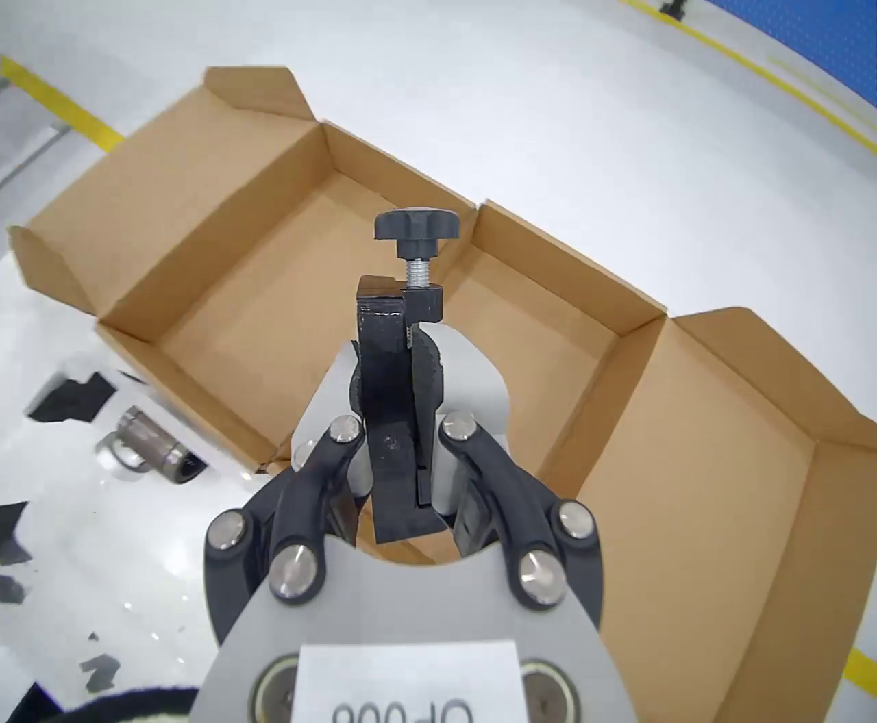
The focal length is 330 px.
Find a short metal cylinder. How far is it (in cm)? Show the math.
Position in the image: (159, 450)
Edge pixels: (120, 418), (193, 477)
Apparent span = sqrt((193 - 120)^2 + (477 - 418)^2) = 94 px
Physical span ≈ 8.0 cm
Depth = focal length * physical span / apparent span = 330 * 8.0 / 94 = 28.1 cm
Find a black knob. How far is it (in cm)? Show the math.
Position in the image: (415, 229)
Edge pixels: (417, 207), (417, 259)
Apparent span = 259 - 207 = 52 px
Physical span ≈ 1.9 cm
Depth = focal length * physical span / apparent span = 330 * 1.9 / 52 = 12.1 cm
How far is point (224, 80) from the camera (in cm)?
41.8
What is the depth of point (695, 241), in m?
1.16
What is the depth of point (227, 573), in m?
0.06
